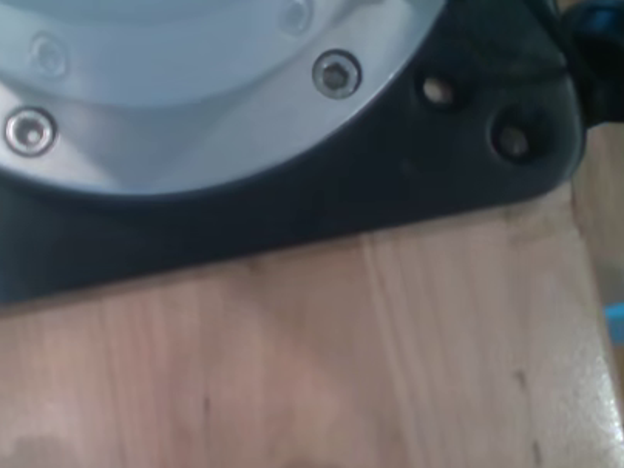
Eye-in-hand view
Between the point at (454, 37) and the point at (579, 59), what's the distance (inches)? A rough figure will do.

1 inch

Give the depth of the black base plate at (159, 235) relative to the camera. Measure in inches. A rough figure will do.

6 inches

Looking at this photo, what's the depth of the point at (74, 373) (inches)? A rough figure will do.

7 inches

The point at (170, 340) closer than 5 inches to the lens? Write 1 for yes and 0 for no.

0

